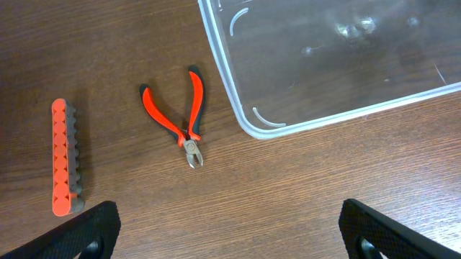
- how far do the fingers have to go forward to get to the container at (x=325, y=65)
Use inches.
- ~7.5 in
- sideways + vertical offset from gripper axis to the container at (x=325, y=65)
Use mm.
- Right 104 mm, up 24 mm
